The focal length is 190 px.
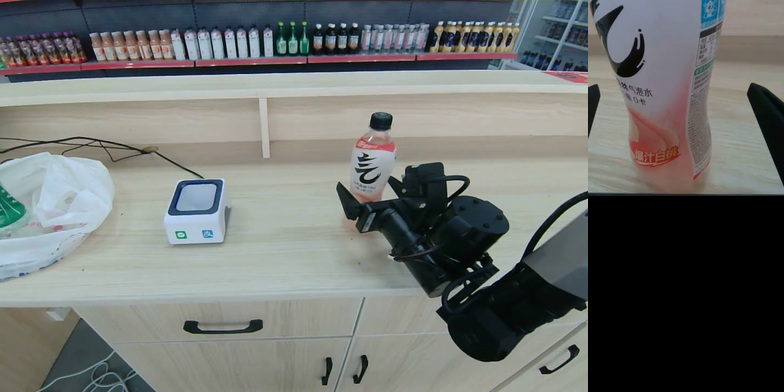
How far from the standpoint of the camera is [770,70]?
311 mm

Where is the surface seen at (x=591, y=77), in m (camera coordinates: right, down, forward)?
(-0.164, -0.036, 0.315)

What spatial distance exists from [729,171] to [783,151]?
93mm

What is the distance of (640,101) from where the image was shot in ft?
0.321

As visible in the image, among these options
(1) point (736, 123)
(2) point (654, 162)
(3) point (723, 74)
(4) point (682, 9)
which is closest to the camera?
(4) point (682, 9)

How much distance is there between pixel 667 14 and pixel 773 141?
81 millimetres

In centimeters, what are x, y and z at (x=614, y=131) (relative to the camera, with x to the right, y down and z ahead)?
(-8.4, 4.0, 21.7)

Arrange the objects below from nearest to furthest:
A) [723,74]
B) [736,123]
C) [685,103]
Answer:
[685,103], [736,123], [723,74]

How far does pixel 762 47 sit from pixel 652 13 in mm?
346

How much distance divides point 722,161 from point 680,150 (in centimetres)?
7.7

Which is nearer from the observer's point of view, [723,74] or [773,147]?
[773,147]

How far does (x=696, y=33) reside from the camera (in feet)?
0.260

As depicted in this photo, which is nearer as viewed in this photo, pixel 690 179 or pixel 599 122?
pixel 690 179

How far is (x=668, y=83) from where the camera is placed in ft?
0.296

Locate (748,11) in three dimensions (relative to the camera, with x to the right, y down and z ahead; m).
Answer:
(0.122, -0.172, 0.401)

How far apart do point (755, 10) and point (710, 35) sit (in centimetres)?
36.6

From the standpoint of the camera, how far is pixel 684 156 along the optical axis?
0.128m

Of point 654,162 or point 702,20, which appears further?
point 654,162

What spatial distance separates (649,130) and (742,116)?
0.149 metres

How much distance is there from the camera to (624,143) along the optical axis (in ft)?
0.666

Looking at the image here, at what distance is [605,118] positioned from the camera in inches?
9.24

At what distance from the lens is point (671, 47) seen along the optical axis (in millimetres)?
79

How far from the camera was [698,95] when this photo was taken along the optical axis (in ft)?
0.348
